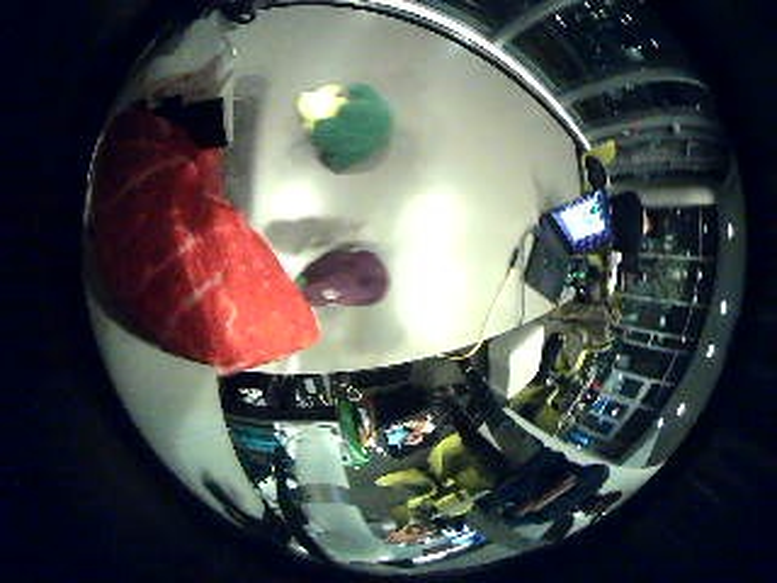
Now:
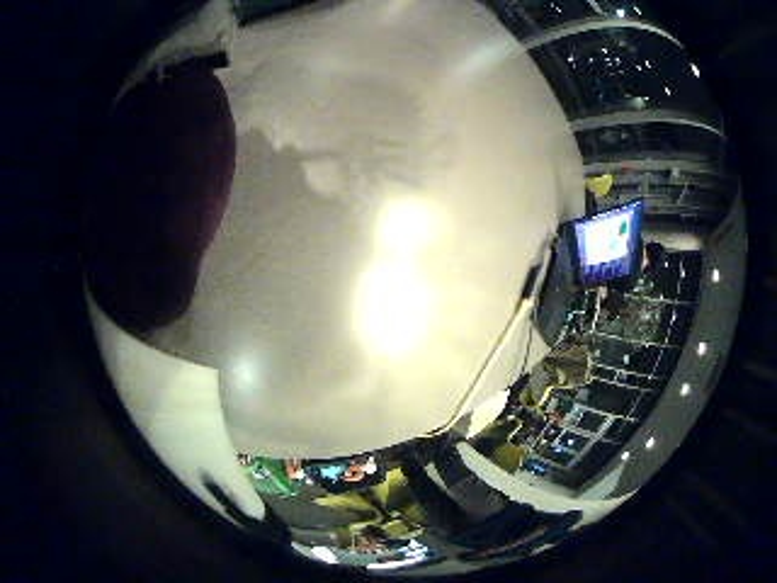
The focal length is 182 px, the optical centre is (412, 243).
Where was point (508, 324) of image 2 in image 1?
[501, 286]
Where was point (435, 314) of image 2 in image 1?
[460, 279]
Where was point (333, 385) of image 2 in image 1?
[426, 310]
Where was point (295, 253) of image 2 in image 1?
[413, 265]
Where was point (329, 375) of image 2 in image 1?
[425, 305]
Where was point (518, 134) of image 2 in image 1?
[496, 174]
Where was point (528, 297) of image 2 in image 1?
[514, 267]
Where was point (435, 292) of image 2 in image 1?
[458, 270]
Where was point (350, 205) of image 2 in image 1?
[426, 246]
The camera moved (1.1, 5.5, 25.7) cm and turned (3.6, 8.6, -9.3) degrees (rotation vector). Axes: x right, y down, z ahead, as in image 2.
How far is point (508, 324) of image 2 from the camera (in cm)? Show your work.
Match in image 1: (501, 286)
Lens distortion: too large to triangulate
Estimated depth ~ 25.2 cm
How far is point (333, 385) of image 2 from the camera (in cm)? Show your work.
Match in image 1: (426, 310)
Lens distortion: too large to triangulate
Estimated depth ~ 11.3 cm
